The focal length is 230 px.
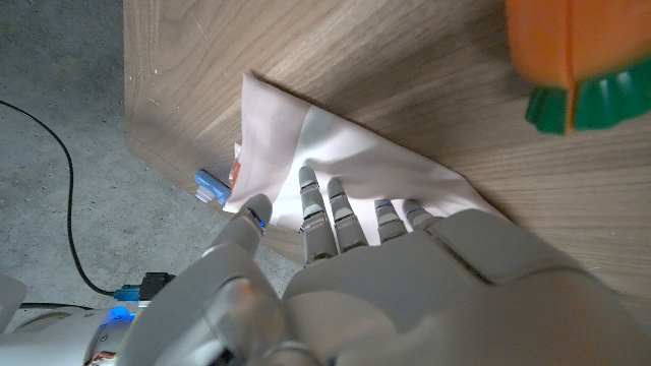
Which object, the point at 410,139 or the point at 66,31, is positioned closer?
the point at 410,139

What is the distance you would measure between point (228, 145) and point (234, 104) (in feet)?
0.349

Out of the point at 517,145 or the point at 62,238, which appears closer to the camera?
the point at 517,145

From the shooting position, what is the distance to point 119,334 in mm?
210

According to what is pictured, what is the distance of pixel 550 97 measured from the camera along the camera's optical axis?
0.082m

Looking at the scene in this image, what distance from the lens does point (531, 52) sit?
0.074 meters

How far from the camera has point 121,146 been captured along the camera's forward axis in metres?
0.737

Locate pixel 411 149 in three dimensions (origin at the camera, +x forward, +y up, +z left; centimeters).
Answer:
(17.6, 2.8, -7.1)

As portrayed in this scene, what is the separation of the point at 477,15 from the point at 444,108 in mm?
47

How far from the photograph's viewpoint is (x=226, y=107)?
25.0cm

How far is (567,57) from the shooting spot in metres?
0.068

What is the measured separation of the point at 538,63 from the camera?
0.244ft

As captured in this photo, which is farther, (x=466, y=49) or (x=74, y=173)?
(x=74, y=173)

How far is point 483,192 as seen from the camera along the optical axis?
17.7 cm

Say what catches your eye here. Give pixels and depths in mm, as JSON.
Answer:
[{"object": "orange carrot", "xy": [575, 61], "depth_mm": 68}]

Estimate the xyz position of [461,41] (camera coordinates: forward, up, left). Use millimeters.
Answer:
(108, 65, -67)

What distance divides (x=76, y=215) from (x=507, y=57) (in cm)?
98.2
